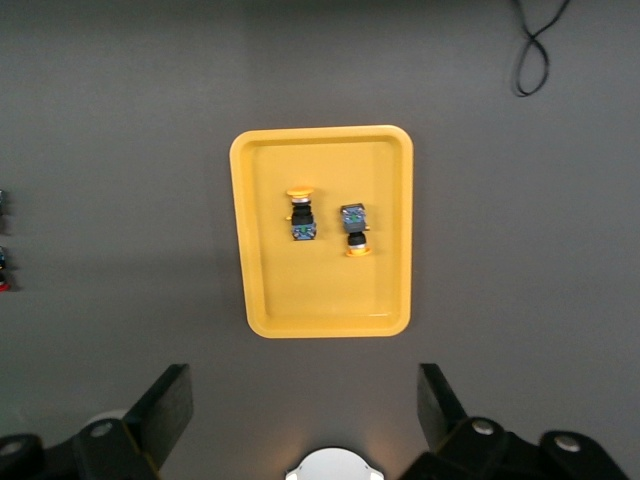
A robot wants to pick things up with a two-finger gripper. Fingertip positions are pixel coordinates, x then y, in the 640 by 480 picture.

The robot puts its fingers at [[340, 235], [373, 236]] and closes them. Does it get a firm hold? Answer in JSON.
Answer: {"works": true}

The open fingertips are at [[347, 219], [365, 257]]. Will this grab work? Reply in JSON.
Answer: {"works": false, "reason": "finger_hits_object"}

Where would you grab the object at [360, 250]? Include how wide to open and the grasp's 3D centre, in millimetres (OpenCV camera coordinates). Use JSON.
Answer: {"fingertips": [[338, 231], [374, 225]], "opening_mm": 57, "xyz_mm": [54, -20, 611]}

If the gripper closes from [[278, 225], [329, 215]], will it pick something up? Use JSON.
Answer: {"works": true}

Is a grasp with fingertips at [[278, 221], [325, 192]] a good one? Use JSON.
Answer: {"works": true}

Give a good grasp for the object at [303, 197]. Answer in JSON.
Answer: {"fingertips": [[286, 212], [319, 211]]}

